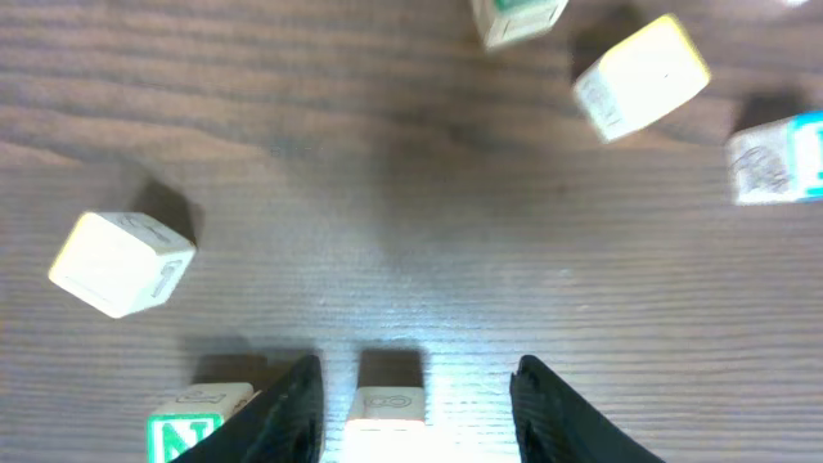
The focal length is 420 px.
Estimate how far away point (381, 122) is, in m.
0.182
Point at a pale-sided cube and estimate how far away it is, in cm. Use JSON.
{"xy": [124, 257], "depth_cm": 15.4}
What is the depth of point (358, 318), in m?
0.184
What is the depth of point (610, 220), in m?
0.181
